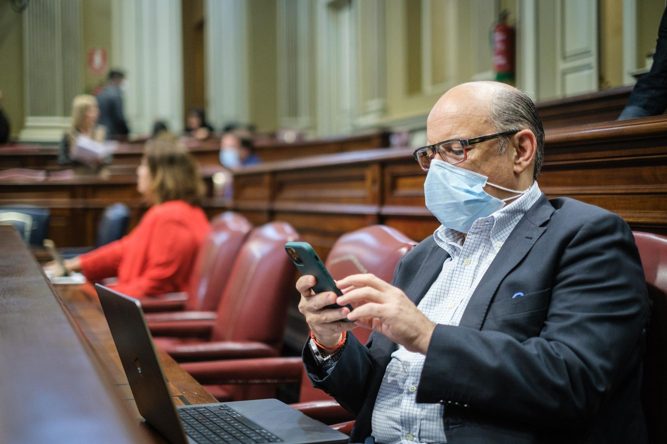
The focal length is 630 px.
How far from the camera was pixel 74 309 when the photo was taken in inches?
84.5

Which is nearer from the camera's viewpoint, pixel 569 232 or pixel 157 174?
pixel 569 232

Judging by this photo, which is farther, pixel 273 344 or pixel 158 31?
pixel 158 31

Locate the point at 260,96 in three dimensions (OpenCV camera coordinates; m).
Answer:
(-1.34, -2.30, 11.58)

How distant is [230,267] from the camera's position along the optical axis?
9.11 ft

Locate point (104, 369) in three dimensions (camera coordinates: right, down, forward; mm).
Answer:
(-274, 177, 759)

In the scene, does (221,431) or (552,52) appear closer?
(221,431)

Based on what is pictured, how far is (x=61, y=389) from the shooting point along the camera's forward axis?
64 cm

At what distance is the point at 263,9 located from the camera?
11.3 metres

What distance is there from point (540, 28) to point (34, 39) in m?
9.36

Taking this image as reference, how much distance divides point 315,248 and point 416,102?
5.13 meters

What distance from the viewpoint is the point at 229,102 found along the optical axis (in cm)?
1147

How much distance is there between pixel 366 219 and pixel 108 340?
147 centimetres

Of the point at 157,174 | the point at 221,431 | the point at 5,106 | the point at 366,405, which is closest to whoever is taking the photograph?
the point at 221,431

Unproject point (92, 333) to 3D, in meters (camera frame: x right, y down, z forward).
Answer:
(-0.68, 0.31, 1.78)

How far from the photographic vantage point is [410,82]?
8344 millimetres

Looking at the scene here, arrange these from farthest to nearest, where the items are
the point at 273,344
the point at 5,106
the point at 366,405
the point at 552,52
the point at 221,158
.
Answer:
the point at 5,106
the point at 221,158
the point at 552,52
the point at 273,344
the point at 366,405

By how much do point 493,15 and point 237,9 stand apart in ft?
20.2

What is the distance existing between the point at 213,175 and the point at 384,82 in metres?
3.31

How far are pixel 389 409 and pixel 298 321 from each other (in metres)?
2.72

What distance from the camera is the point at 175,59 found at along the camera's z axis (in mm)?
11820

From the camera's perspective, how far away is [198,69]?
15164 mm

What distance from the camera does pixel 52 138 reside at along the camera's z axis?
442 inches
